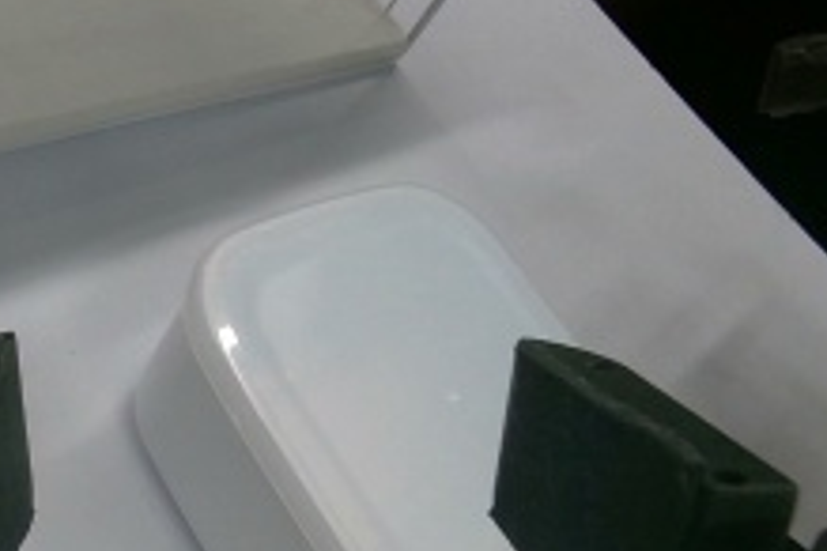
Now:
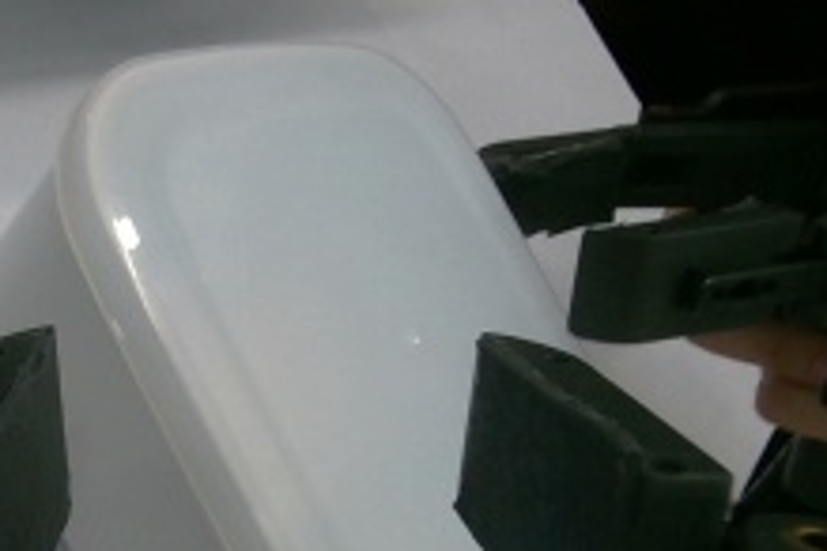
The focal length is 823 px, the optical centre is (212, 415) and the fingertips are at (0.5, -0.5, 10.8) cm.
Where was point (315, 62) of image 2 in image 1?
[378, 202]
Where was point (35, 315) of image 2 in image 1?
[178, 405]
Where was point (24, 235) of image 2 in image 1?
[168, 349]
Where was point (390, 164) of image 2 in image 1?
[435, 270]
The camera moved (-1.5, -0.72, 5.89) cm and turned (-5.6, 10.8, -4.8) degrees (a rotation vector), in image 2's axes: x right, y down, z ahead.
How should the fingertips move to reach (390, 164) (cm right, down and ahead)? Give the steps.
Match in image 1: (435, 270)
Lens distortion: small
With the camera's turn undone = (435, 270) rotated by (5.6, -10.8, 4.8) degrees = (292, 204)
Parallax in x = 292 - 390 = -98 px
Pixels from centre = 292 - 212 = 80 px
Depth = (focal length * move right - pixels from centre * move ahead) / parallax = (823 * (-1.5) - 80 * 5.89) / (-98) = (-1234.5 - 471.2) / (-98) = -1705.7 / (-98) = 17.4 cm
Right of the camera = (x - centre x) * depth / focal length = (390 - 212) * 17.4 / 823 = 3.8 cm
Down from the camera = (y - centre y) * depth / focal length = (164 - 415) * 17.4 / 823 = -5.3 cm
Offset = (right, down, depth) - fingertips = (3.8, -5.3, 17.4) - (0.5, -0.5, 10.8) = (3.3, -4.8, 6.6) cm
Between the fingers? no
